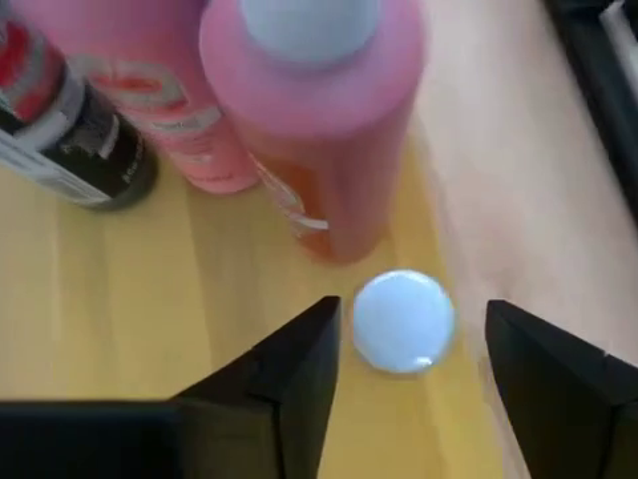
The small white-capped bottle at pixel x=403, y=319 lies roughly 0.6cm from the fingertips.
